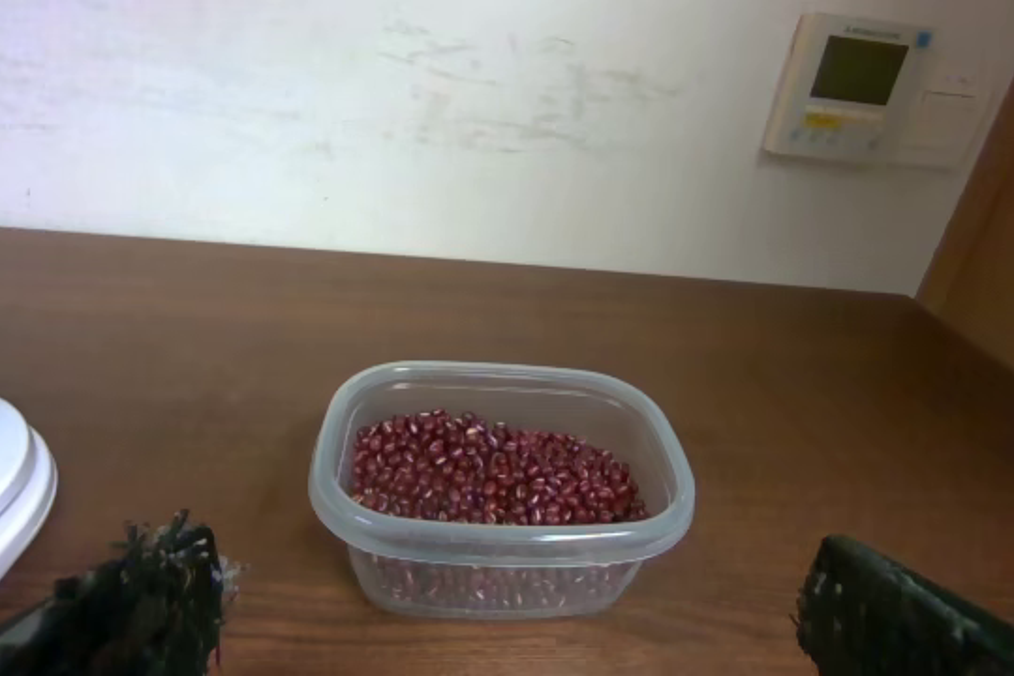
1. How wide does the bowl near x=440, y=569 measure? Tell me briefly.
Close to 15 cm.
